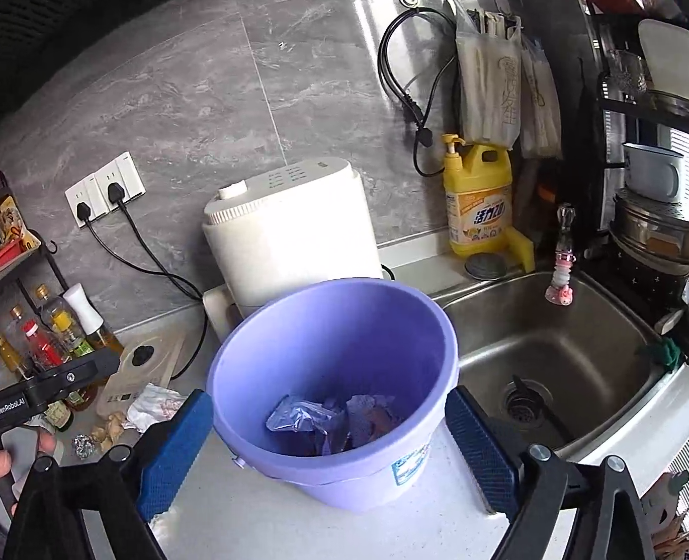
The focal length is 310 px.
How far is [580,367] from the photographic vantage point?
455mm

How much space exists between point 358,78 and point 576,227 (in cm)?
47.4

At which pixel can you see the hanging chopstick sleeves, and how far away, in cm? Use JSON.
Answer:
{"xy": [494, 89], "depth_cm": 42.1}

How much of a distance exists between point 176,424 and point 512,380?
1.944 ft

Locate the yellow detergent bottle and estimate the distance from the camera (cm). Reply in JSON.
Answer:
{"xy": [479, 205], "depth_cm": 52.2}

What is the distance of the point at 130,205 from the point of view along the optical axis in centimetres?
46.7

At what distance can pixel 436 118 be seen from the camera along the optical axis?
507 millimetres

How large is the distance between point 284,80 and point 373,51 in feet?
0.540

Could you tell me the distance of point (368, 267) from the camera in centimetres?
37.9

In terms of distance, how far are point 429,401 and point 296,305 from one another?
175mm

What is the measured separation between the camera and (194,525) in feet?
0.796

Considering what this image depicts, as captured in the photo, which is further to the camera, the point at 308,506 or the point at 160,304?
the point at 160,304

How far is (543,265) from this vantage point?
0.512 meters

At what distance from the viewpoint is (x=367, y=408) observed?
28.9 cm

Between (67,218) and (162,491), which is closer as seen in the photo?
(162,491)

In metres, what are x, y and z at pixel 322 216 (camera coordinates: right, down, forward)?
(-0.023, -0.068, 0.325)

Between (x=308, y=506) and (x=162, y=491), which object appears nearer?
(x=162, y=491)

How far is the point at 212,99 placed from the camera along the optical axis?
16.68 inches

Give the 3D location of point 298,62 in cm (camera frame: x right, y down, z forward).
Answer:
(-7.1, -36.9, 42.4)
